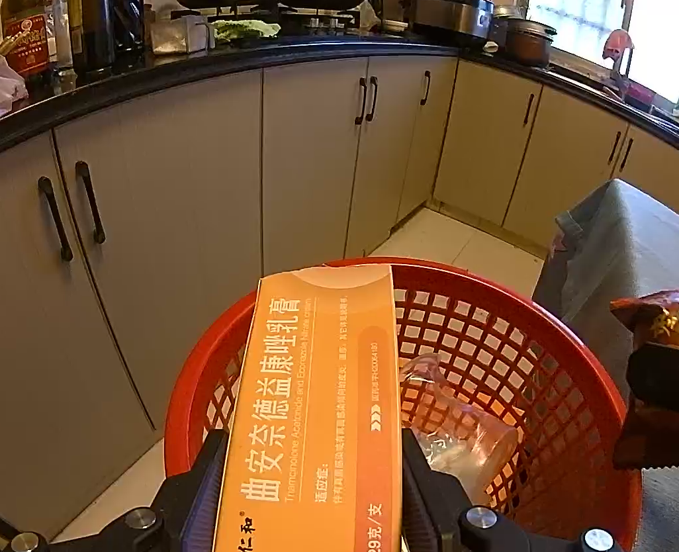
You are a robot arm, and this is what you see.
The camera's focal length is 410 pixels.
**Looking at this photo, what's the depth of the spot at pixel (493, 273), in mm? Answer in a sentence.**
The camera sees the spot at pixel (493, 273) at a depth of 1555 mm.

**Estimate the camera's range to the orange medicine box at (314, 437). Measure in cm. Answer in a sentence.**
The distance between the lens and the orange medicine box at (314, 437) is 10.2 cm.

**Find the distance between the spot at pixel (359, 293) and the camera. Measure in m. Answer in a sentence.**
The camera is separated from the spot at pixel (359, 293) by 0.135 m.

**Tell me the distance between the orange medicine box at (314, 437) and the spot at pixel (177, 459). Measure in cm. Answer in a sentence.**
Between the orange medicine box at (314, 437) and the spot at pixel (177, 459), the distance is 5.8 cm.

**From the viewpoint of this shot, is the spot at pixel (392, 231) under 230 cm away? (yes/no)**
yes

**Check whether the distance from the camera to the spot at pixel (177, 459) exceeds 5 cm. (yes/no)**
yes

